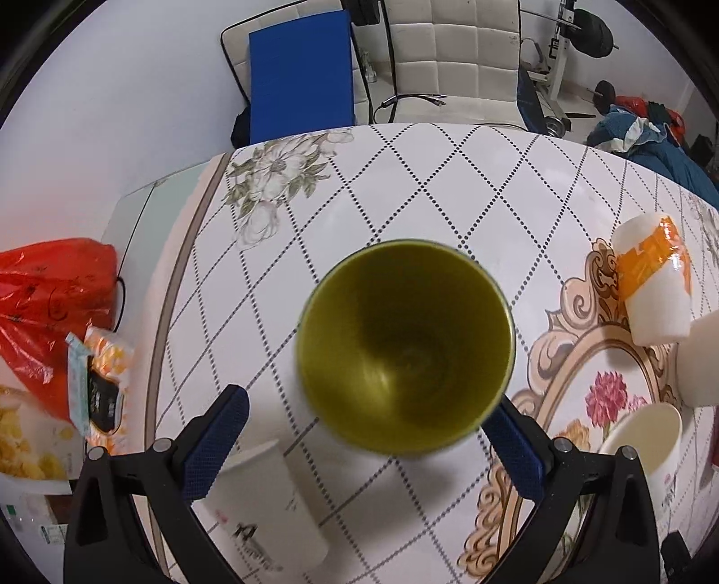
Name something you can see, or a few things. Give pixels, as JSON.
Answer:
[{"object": "red bag", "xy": [49, 292]}]

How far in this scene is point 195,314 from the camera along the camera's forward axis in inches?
8.87

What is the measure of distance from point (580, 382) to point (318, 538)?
0.208 meters

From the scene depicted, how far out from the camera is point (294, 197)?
239 millimetres

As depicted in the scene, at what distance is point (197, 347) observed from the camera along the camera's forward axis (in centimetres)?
21.5

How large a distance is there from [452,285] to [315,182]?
0.633 feet

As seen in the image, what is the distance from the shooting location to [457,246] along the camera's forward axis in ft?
0.638

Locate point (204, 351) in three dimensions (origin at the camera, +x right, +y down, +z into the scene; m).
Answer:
(-0.137, 0.041, 0.212)

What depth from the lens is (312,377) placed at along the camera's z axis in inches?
3.37

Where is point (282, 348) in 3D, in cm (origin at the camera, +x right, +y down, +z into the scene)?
(-5.8, 3.3, 19.8)

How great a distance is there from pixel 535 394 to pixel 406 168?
8.32 inches

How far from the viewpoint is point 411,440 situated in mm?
76

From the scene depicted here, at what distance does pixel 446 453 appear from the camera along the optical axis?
0.509ft

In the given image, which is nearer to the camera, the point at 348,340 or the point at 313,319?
the point at 313,319

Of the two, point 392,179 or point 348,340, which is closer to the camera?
point 348,340

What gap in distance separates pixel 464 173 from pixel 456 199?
33 mm

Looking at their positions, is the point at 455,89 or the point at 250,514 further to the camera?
the point at 455,89

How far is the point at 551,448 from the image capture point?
6.2 centimetres
